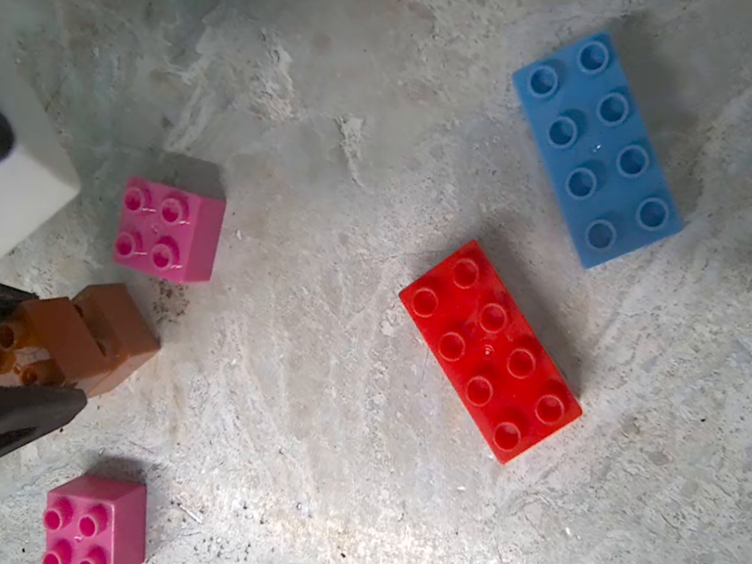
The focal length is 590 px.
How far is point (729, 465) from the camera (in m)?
0.197
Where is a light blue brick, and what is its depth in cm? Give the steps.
Pixel: (576, 93)
Edges: (558, 52), (635, 249)
Size in the image = √((635 - 558)² + (249 - 52)²) = 212 px
True size ≈ 6.1 cm
Distance from the camera = focal length × true size / size in the image = 590 × 6.1 / 212 = 17.0 cm
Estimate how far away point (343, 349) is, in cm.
22.2
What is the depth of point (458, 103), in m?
0.208
